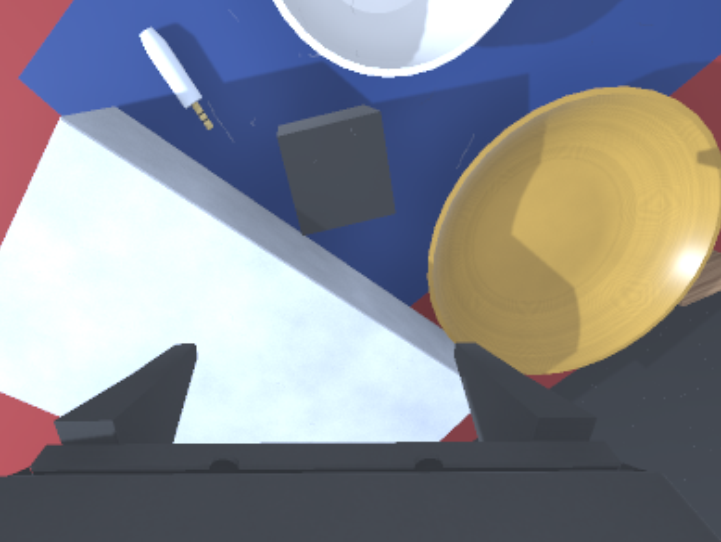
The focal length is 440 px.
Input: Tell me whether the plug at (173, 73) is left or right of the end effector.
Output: Left.
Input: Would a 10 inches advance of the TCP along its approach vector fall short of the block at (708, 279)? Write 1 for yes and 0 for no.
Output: 0
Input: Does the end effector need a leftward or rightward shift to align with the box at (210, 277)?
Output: Left.
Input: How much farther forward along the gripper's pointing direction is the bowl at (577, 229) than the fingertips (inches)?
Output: 6.1 inches.
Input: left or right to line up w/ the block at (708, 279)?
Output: Right.
